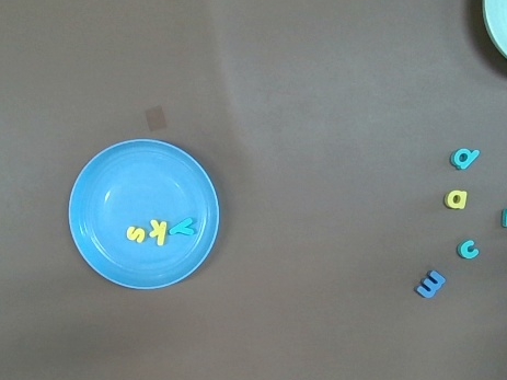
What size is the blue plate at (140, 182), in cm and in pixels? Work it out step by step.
Real span ≈ 19.9 cm
Edge pixels: (143, 139), (143, 288)
Apparent span = 288 - 139 = 149 px
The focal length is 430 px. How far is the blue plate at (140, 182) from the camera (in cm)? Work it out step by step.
Distance from the camera = focal length × real span / apparent span = 430 × 19.9 / 149 = 57.4 cm
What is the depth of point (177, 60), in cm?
55.9
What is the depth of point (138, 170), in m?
0.57
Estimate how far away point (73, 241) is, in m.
0.59
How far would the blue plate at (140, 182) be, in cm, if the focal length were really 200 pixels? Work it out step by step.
Distance from the camera = focal length × real span / apparent span = 200 × 19.9 / 149 = 26.7 cm
